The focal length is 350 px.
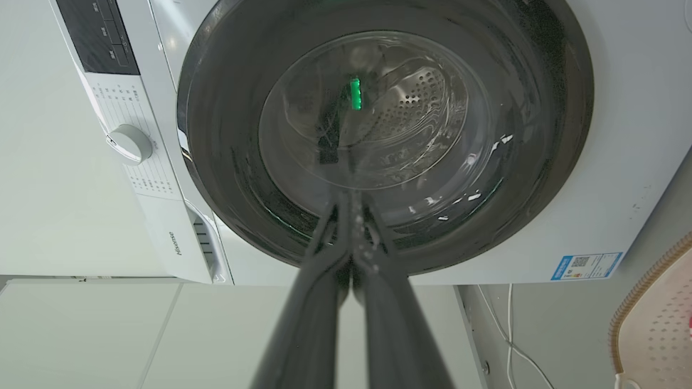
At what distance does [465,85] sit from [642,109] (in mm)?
263

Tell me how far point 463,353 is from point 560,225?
0.992m

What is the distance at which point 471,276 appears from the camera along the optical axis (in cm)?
61.6

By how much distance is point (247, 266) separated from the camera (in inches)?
23.32

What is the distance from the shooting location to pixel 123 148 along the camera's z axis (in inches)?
18.53

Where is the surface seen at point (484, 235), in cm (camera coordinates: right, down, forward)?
(20.6, 6.0, 52.2)

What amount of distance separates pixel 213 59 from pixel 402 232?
1.201 feet

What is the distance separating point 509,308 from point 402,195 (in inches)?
31.70

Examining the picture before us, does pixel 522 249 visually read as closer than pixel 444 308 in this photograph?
Yes

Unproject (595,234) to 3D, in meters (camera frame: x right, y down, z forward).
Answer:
(0.422, 0.067, 0.584)

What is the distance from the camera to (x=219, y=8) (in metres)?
0.324

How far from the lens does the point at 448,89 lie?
1.398ft

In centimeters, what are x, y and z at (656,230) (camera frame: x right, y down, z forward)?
(52.5, 6.1, 57.5)

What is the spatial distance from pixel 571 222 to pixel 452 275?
0.691ft

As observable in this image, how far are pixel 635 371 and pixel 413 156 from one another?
1.441ft

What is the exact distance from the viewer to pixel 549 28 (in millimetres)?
336

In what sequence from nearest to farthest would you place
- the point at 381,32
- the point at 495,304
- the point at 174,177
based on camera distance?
the point at 381,32 < the point at 174,177 < the point at 495,304

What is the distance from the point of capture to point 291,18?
1.060ft

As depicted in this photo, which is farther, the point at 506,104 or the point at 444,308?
the point at 444,308

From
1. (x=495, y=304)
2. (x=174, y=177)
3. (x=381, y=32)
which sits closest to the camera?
(x=381, y=32)

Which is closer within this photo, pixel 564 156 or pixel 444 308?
pixel 564 156

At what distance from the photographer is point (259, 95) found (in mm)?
389

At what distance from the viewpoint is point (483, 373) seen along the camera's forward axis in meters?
1.332
